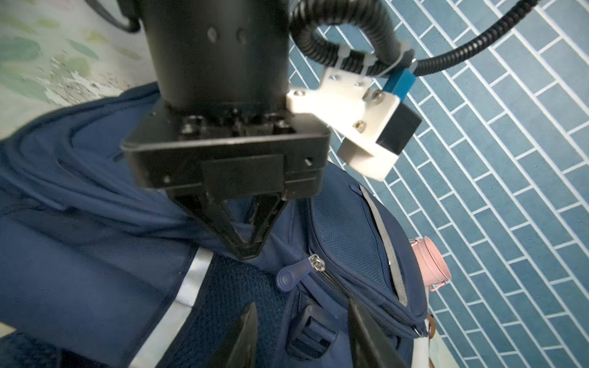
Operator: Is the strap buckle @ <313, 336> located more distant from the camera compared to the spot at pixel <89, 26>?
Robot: No
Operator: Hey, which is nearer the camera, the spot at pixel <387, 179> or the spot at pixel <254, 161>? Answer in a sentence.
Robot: Pretty sure it's the spot at pixel <254, 161>.
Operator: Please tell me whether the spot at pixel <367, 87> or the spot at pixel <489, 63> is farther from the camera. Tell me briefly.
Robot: Probably the spot at pixel <489, 63>.
